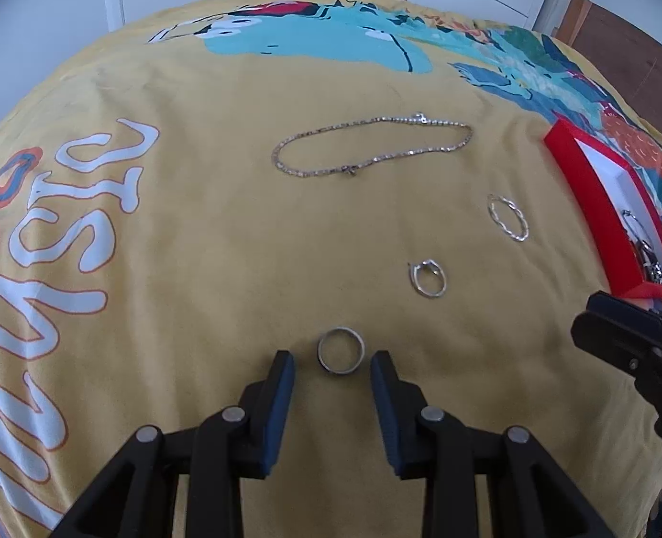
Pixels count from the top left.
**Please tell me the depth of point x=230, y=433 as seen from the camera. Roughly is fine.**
~0.07 meters

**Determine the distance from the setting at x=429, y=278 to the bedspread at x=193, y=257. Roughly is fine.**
~0.12 meters

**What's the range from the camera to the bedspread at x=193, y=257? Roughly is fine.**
~0.13 meters

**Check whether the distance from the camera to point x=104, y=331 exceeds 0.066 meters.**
yes

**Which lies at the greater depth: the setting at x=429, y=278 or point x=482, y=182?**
point x=482, y=182

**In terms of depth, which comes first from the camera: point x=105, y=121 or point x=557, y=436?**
point x=557, y=436

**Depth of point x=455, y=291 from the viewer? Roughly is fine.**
~0.14 meters

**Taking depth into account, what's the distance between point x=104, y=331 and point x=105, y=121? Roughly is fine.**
~0.20 meters

